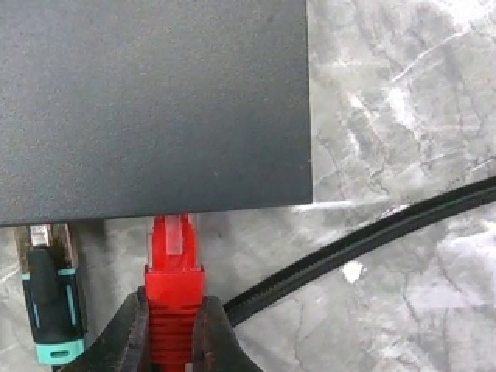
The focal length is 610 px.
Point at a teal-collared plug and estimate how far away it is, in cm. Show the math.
Location: (47, 251)
Opposite edges: (25, 299), (82, 291)
Span in the image = √((82 − 25)² + (299 − 291)²) = 58 px
Physical span ≈ 1.3 cm
Depth = focal length × physical span ÷ span in the image = 610 × 1.3 ÷ 58 = 13.7 cm
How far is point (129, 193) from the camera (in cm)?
12.5
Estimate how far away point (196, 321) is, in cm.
12.1
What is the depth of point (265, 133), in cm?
12.4
